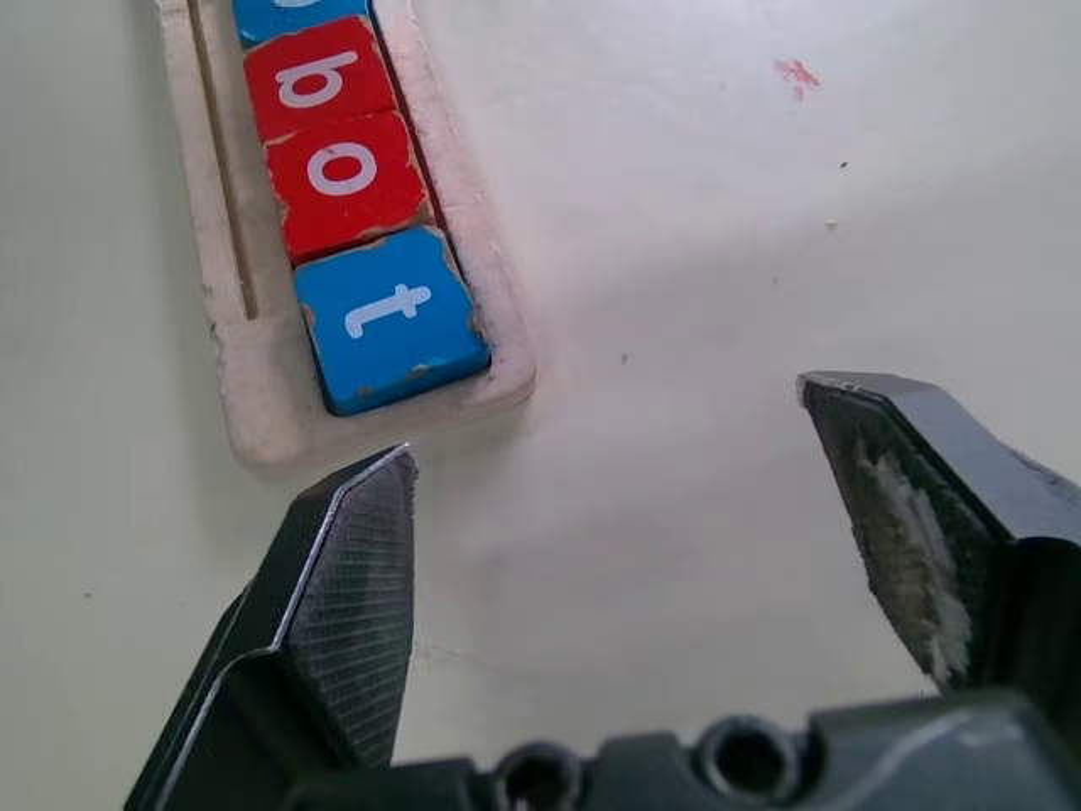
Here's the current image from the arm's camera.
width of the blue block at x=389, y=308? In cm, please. 3.0
